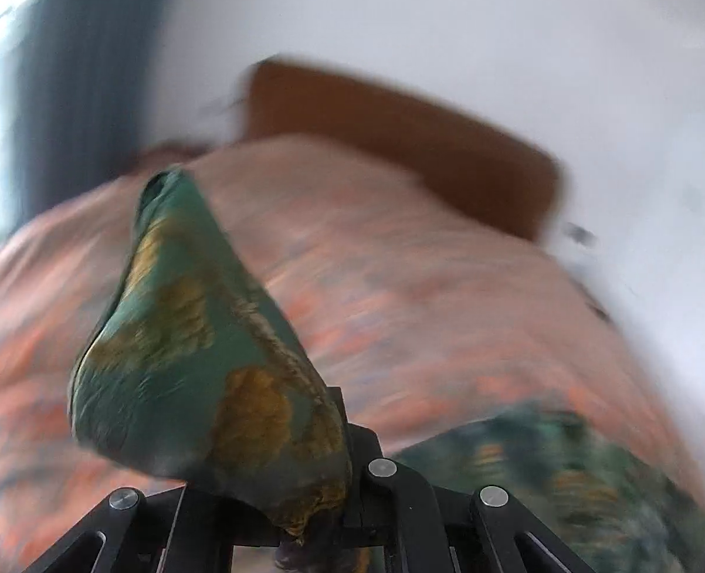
(1) How far from the camera would you say point <503, 85> is? A rough figure will do.
Solution: approx. 164 cm
(2) What's the depth to point <494, 444>? A rough figure will do.
Solution: approx. 38 cm
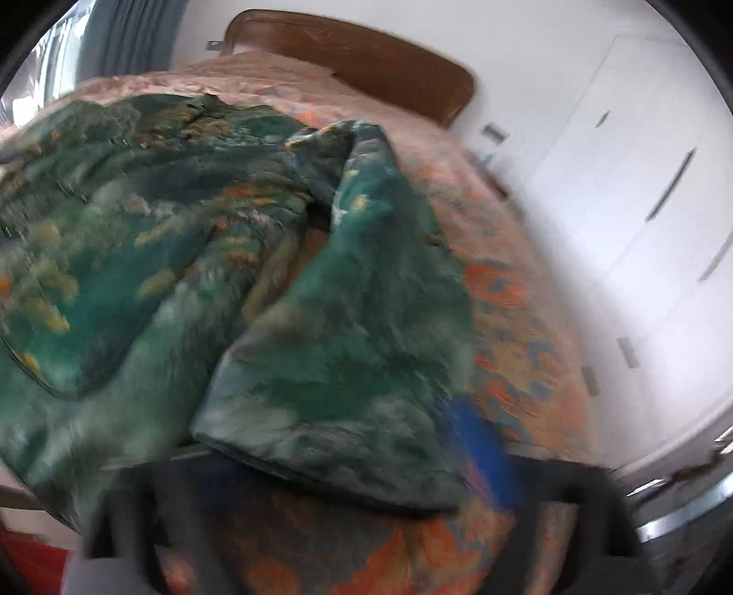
(3) How far from the camera would you say point <479, 155> is? A rough figure will do.
Solution: approx. 174 cm
(4) What's the depth to point <521, 387>? A rough figure will do.
Solution: approx. 21 cm
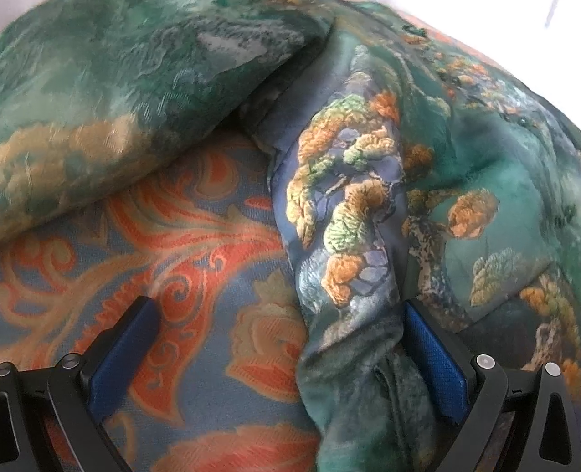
(5) How far from the camera would you say point <336, 373> is? A rough figure will do.
Solution: approx. 8 cm
(6) What's the depth to point <228, 7>? A rough figure will do.
Solution: approx. 9 cm
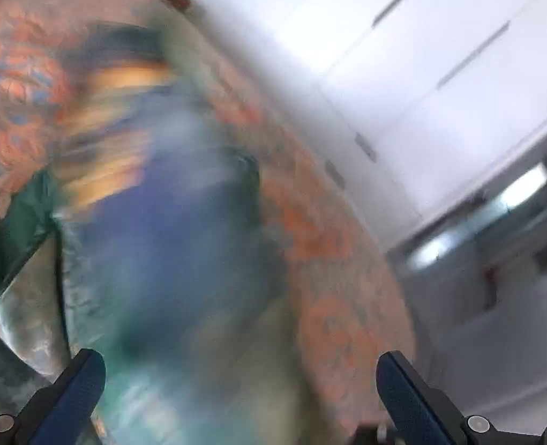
(7) How far from the camera would you say point <355, 198> is? A rough figure will do.
Solution: approx. 157 cm
(8) What's the depth to point <336, 146>? A rough figure will do.
Solution: approx. 157 cm
